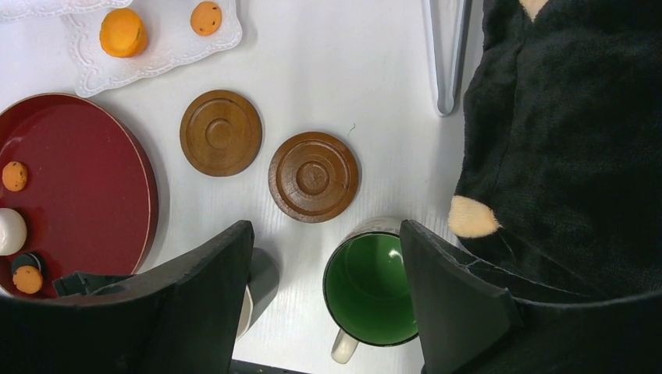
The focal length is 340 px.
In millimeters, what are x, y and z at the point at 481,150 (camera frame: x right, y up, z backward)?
(124, 31, -275)

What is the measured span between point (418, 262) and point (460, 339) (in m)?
0.038

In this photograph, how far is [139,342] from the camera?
0.198ft

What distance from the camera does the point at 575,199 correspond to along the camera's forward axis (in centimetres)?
20.9

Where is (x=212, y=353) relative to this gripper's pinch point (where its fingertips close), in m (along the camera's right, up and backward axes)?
(-0.032, -0.031, 0.053)

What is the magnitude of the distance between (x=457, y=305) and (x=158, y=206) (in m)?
0.455

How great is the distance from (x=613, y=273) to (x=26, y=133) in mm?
684

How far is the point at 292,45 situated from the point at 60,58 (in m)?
0.342

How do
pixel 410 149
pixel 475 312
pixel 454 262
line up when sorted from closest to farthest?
pixel 475 312 < pixel 454 262 < pixel 410 149

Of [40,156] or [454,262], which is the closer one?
[454,262]

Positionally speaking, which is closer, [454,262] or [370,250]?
[454,262]

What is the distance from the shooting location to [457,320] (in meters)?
0.082

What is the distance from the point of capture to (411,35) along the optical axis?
38.6cm

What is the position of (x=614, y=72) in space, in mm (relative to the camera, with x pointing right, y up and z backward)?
(166, 68, -194)

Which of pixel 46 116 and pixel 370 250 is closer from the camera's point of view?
pixel 370 250

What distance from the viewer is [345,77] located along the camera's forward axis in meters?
0.402

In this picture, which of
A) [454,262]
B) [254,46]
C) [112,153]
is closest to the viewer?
[454,262]

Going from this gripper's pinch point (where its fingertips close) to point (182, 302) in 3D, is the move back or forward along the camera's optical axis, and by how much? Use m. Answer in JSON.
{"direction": "back", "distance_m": 0.072}

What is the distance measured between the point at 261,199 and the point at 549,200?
12.21 inches

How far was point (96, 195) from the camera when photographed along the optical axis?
1.537ft

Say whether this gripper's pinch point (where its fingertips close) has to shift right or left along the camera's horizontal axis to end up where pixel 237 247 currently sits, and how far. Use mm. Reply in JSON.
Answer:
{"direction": "left", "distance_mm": 32}

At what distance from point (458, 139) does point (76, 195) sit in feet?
1.697

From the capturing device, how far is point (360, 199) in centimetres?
40.3

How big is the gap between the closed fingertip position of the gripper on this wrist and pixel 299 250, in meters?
0.278

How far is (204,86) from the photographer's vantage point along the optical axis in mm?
436

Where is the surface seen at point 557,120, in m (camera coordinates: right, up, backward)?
(0.151, 0.045, -0.222)

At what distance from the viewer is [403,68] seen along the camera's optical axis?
0.389 metres
